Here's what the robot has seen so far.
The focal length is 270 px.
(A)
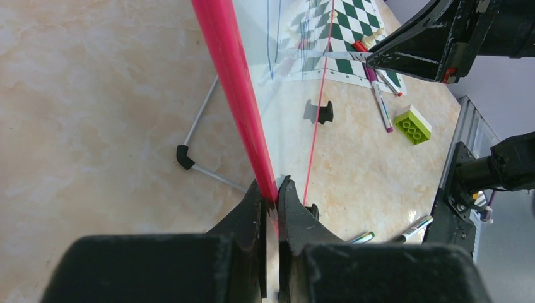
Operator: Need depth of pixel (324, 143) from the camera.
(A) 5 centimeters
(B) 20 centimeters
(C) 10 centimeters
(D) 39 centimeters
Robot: (D) 39 centimeters
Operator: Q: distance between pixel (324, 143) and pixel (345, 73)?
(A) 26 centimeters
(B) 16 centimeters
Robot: (B) 16 centimeters
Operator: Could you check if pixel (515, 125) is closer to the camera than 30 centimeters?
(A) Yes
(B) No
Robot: (B) No
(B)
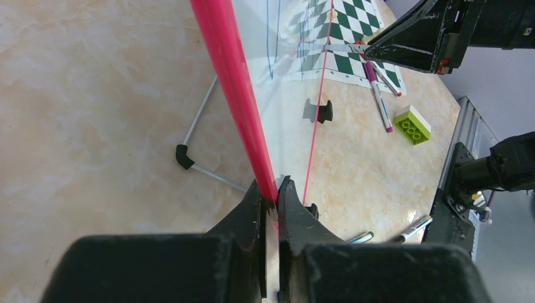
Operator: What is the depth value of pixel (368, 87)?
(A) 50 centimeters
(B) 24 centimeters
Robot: (A) 50 centimeters
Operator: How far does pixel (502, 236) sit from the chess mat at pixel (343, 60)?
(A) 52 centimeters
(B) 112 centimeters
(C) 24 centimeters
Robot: (A) 52 centimeters
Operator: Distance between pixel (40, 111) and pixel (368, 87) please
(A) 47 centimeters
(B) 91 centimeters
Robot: (A) 47 centimeters
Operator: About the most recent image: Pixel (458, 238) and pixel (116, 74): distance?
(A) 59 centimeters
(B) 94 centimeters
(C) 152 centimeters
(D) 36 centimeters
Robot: (A) 59 centimeters
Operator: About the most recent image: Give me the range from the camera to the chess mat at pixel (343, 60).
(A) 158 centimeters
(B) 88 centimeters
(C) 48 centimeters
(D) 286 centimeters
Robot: (C) 48 centimeters
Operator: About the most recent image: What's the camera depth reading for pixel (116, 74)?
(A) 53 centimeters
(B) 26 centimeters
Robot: (B) 26 centimeters
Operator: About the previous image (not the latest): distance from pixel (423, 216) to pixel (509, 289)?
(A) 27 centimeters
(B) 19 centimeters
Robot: (A) 27 centimeters
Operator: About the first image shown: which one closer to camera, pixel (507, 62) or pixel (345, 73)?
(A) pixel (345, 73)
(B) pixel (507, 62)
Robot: (A) pixel (345, 73)
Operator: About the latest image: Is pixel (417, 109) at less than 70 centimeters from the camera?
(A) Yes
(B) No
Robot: (A) Yes
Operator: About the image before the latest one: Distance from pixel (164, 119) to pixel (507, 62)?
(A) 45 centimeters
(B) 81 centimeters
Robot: (B) 81 centimeters
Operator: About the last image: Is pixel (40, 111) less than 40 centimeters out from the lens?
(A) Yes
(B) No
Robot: (A) Yes
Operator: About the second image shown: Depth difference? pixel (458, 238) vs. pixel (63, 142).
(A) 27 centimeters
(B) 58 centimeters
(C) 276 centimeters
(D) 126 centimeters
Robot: (A) 27 centimeters
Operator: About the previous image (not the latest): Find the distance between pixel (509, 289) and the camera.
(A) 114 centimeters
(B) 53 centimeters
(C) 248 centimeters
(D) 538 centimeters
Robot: (B) 53 centimeters
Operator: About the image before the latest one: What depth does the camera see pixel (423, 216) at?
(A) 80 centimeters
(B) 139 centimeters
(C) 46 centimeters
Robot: (C) 46 centimeters
